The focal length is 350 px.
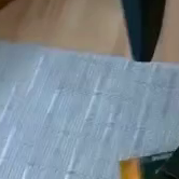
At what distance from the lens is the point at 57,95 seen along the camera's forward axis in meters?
0.26

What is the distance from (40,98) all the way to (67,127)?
3.2cm

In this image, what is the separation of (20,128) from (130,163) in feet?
0.27

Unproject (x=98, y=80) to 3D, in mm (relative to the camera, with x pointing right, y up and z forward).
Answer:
(7, 7, 256)

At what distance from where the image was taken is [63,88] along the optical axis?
0.26m

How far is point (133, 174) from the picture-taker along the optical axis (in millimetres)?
219

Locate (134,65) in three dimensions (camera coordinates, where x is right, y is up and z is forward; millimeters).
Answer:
(32, 17, 252)

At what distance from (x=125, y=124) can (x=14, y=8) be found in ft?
0.47

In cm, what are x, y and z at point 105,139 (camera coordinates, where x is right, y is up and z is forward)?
(1.1, -3.3, 23.6)

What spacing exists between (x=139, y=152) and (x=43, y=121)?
7.2 centimetres

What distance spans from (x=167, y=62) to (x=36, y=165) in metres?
0.11

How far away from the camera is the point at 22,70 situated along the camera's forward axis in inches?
11.08

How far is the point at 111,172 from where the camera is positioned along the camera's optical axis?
0.737 ft

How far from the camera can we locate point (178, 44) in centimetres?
24.8

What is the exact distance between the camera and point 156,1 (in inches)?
5.52

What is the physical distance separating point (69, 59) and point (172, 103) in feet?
0.29

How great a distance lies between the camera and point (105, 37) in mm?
271

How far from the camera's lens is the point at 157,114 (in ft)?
0.76
